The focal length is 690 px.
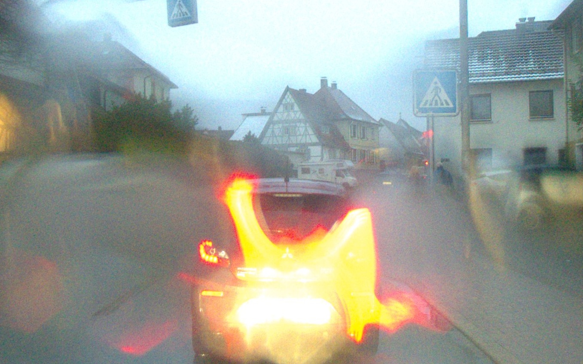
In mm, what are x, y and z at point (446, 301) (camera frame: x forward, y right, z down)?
(8355, 1861, 1377)

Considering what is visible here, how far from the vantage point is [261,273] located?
5489 mm

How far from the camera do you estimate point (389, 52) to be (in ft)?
40.4

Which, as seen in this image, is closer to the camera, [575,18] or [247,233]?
[247,233]

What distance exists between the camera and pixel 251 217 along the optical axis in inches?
222

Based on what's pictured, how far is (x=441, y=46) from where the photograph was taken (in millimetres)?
40610

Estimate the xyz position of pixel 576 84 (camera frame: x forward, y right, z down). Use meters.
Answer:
(15.86, 6.53, -2.12)

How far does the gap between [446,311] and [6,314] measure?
4.82m

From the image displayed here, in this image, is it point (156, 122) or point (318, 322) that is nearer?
point (318, 322)

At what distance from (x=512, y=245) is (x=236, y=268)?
32.0 feet

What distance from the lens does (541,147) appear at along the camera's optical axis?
3559 centimetres

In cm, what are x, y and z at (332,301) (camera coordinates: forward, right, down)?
(546, 32, 90)

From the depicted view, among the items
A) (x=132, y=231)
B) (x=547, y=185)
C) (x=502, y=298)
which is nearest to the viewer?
(x=502, y=298)

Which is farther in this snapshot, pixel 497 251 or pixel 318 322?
pixel 497 251

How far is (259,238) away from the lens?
5.53m

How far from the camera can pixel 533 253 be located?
12548mm

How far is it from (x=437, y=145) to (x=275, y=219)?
32874 millimetres

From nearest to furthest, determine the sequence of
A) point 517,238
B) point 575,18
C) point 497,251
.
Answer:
point 497,251, point 517,238, point 575,18

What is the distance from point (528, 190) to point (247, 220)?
1274cm

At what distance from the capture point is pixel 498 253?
493 inches

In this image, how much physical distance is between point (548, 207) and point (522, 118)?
20.6 metres

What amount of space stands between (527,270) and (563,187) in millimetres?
7038

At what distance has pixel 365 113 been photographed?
40.7 feet
